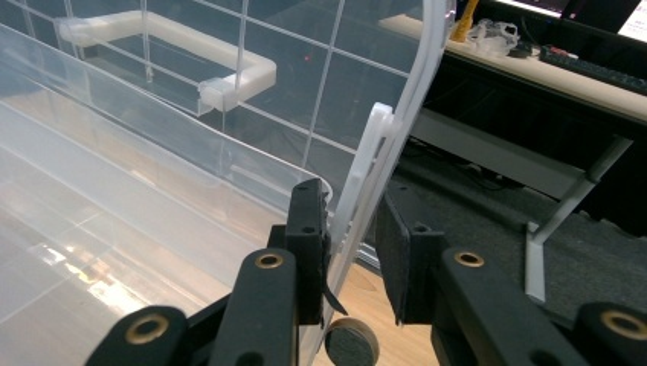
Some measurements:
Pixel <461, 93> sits 155 cm from the camera.
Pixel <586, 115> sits 78 cm from the camera.
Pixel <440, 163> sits 188 cm from the camera.
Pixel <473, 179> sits 183 cm from the camera.
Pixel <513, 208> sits 168 cm from the camera.
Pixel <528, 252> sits 139 cm from the camera.
